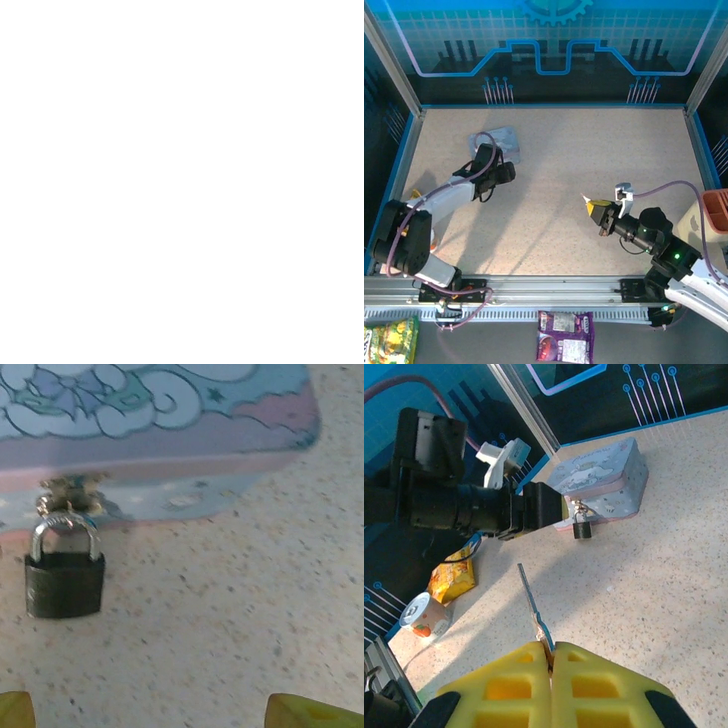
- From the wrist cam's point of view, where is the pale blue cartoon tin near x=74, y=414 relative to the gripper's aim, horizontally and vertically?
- 23 mm to the left and 63 mm up in the gripper's own frame.
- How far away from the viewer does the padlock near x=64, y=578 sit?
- About 152 mm from the camera.
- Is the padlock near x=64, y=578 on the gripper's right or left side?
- Left, I think.
